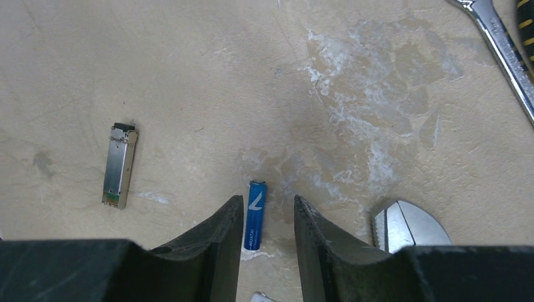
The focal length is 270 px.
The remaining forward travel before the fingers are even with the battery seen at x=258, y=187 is 1.8 cm.
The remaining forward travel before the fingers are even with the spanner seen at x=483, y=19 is 7.5 cm.
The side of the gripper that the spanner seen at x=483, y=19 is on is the right.
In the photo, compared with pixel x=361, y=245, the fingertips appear higher.
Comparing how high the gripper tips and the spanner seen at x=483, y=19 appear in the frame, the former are lower.
